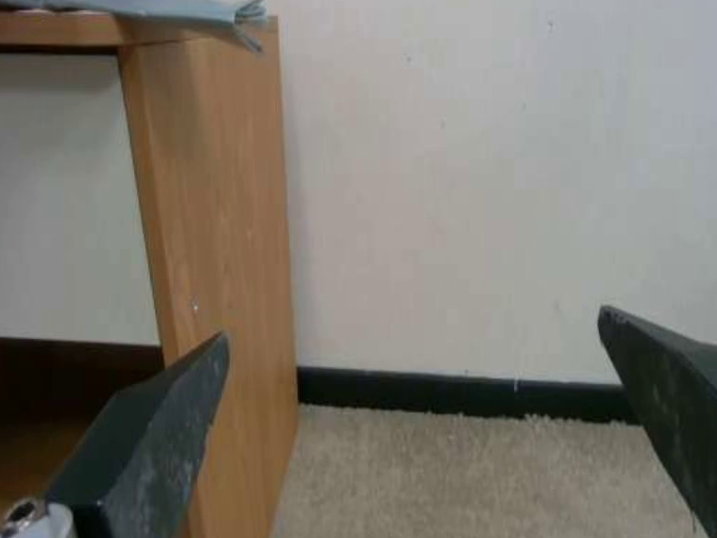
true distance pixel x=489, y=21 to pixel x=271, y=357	41.4cm.
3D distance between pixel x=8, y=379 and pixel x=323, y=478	44.1cm.
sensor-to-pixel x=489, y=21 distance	57.1cm.
